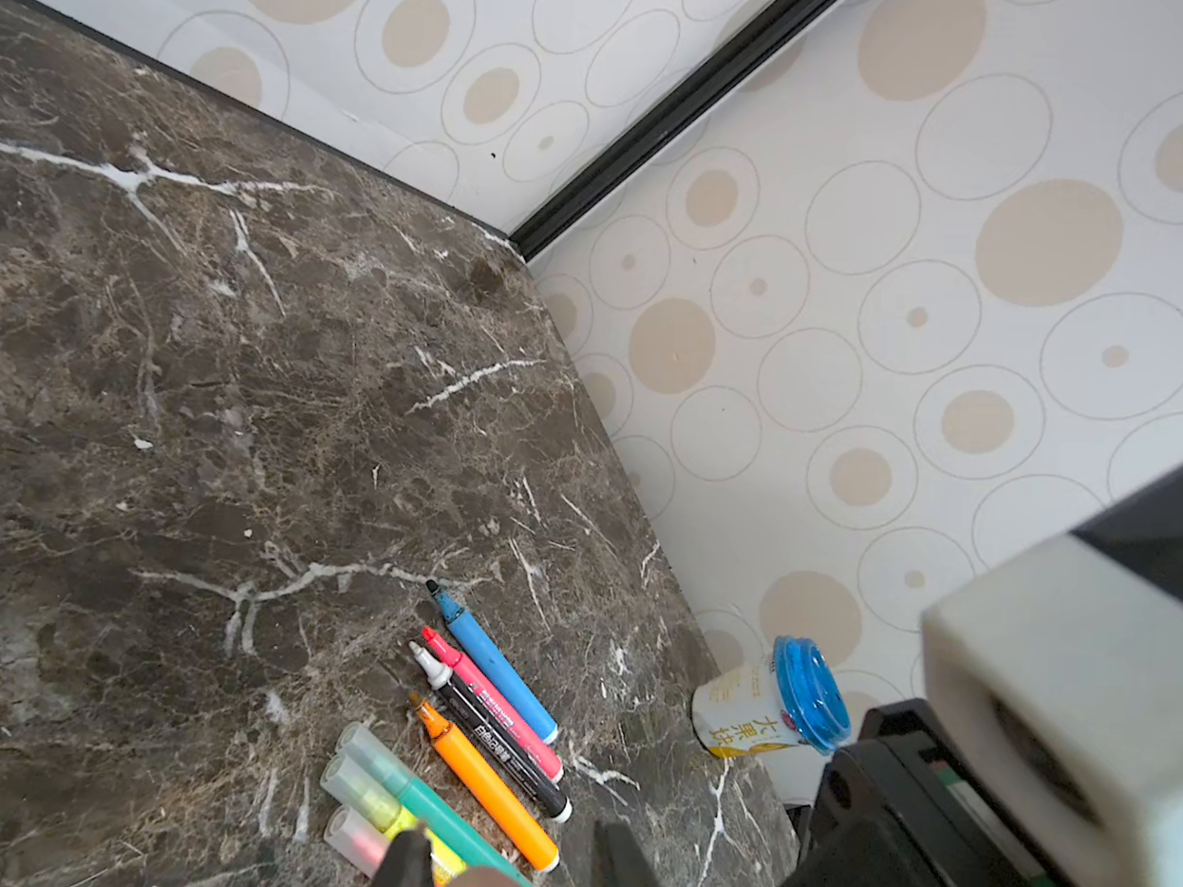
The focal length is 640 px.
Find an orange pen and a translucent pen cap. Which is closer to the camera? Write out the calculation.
Orange pen: at (456, 750), depth ≈ 32.9 cm
Translucent pen cap: at (361, 746), depth ≈ 28.2 cm
Compare the depths: 28.2 < 32.9
Answer: translucent pen cap
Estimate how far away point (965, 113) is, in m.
0.606
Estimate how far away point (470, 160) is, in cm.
66.9
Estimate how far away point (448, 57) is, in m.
0.541
